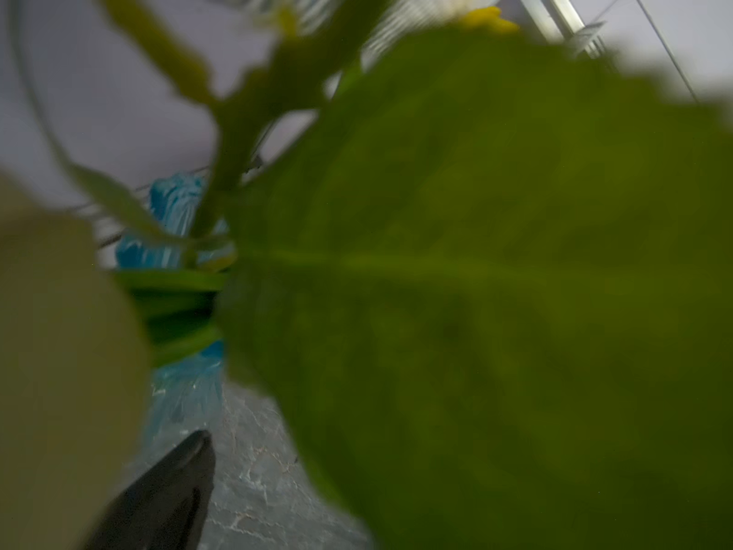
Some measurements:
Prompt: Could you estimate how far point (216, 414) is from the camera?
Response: 10.9 in

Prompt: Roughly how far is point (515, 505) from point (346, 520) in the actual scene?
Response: 11.6 in

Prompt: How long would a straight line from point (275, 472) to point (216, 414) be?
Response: 3.0 in

